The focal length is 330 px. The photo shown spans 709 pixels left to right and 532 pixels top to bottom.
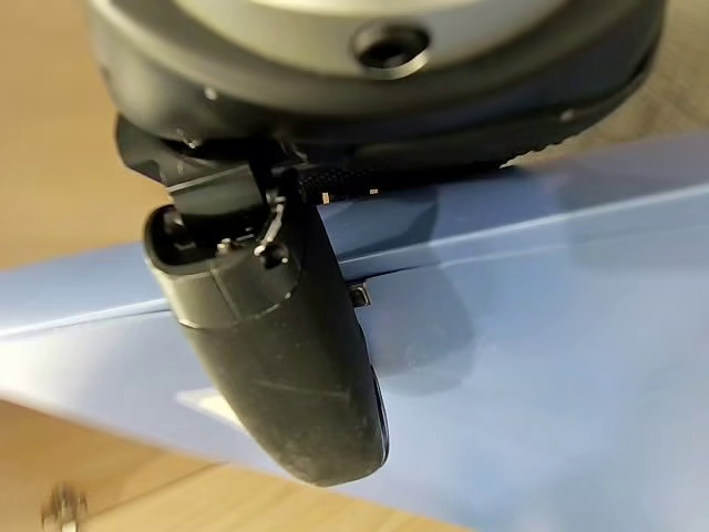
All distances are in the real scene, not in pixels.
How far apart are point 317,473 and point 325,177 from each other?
78 millimetres

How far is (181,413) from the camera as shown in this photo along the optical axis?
0.446ft

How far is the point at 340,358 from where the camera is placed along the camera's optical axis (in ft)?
0.236

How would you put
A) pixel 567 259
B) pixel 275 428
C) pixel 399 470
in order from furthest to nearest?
pixel 399 470
pixel 567 259
pixel 275 428

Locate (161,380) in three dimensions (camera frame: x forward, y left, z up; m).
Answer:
(0.126, 0.072, -0.039)

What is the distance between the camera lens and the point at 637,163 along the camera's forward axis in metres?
0.099

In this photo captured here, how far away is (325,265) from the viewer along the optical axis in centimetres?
7.0

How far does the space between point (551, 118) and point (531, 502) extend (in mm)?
211

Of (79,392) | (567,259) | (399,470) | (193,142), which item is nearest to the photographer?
(193,142)

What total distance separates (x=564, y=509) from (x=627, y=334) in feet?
0.436

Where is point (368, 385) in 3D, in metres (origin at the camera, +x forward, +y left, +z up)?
(0.081, -0.004, -0.026)

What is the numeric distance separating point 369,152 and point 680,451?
193mm

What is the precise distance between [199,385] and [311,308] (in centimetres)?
8.3

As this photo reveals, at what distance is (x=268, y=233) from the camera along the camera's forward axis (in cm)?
6.0

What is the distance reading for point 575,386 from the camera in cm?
13.1

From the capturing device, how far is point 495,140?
0.190 feet

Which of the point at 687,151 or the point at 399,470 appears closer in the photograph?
the point at 687,151

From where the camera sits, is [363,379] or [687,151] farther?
[687,151]

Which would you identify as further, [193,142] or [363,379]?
[363,379]

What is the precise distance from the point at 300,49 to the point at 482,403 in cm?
14.1

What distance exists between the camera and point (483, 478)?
0.174m

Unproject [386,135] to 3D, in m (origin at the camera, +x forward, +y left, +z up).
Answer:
(0.053, -0.005, 0.022)

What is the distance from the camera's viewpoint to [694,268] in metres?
0.100
